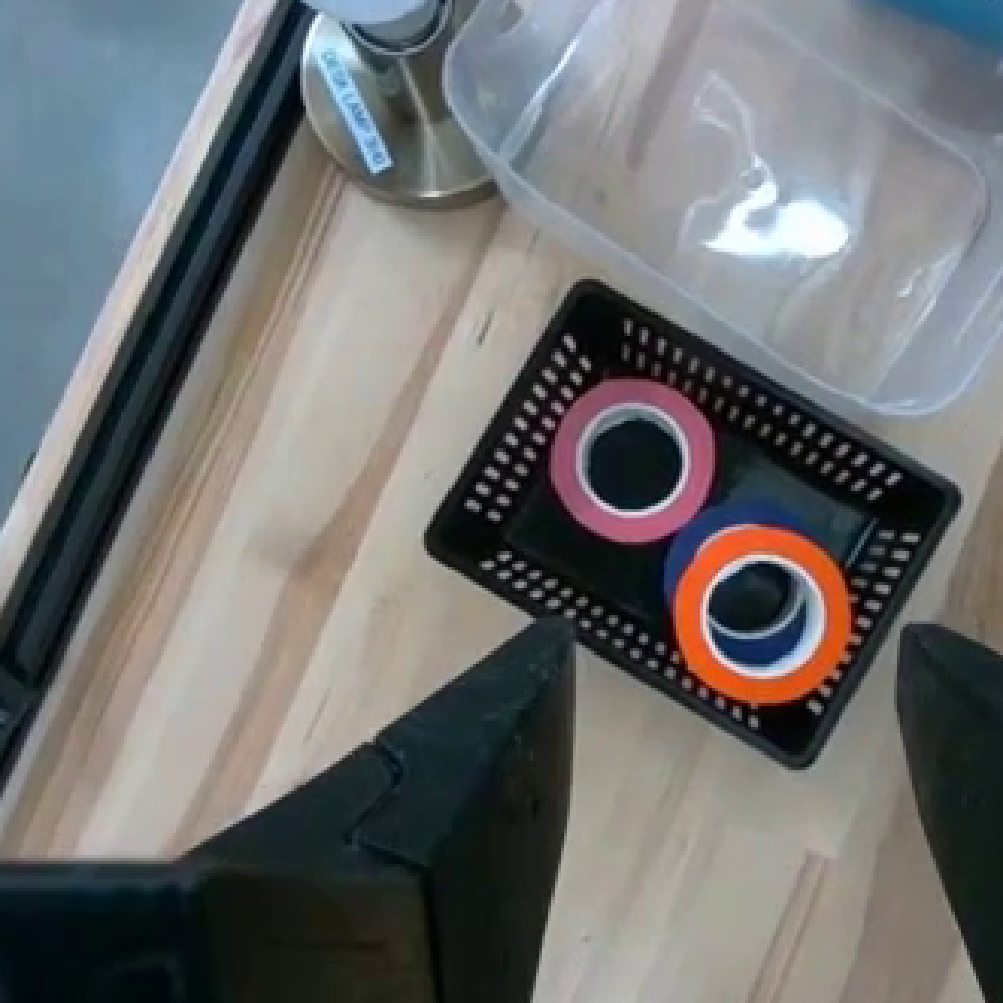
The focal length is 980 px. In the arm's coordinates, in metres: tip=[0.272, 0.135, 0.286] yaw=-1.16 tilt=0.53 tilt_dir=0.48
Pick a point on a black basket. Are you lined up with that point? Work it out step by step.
Black basket: at (510, 477)
Spot straight below the gripper: (711, 696)
Offset right in the image ≈ -0.073 m
Offset up in the image ≈ 0.080 m
Image right, in the arm's axes = (cos(yaw), sin(yaw)) = (cos(-1.16), sin(-1.16)) = (0.399, -0.917)
Image up, in the arm's axes = (-sin(yaw), cos(yaw)) = (0.917, 0.399)
Move = offset right · image right + offset up · image up = -0.073 · (0.399, -0.917) + 0.080 · (0.917, 0.399) = (0.044, 0.099) m
New position = tip + move = (0.272, 0.135) + (0.044, 0.099) = (0.316, 0.234) m
Distance to move = √(0.044² + 0.099²) = 0.108 m
Lined up (within 0.02 m)? 0.108 ≥ 0.02, so no
